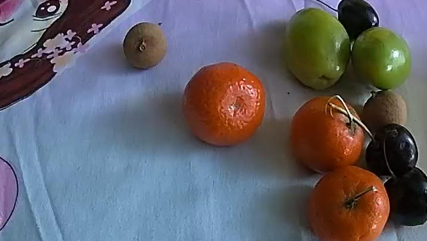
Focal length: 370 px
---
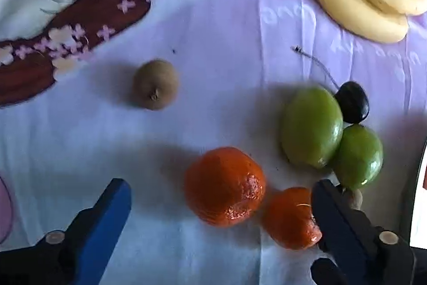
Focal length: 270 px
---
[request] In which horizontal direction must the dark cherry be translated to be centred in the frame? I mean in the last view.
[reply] Left
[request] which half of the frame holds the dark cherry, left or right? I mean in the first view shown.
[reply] Right
